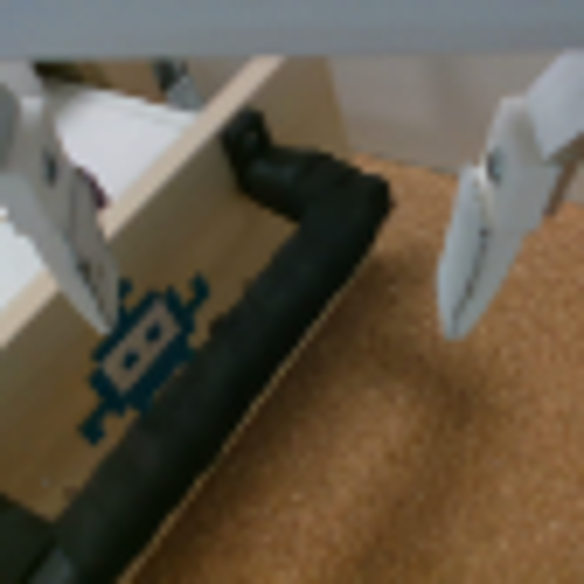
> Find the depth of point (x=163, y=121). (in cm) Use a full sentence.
Point (x=163, y=121) appears at a camera distance of 47 cm.
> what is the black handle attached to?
it's attached to the side of a light wooden box or drawer.
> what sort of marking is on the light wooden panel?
a dark pixel-style robot face
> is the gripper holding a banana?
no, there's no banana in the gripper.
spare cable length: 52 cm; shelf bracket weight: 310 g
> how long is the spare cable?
52 cm
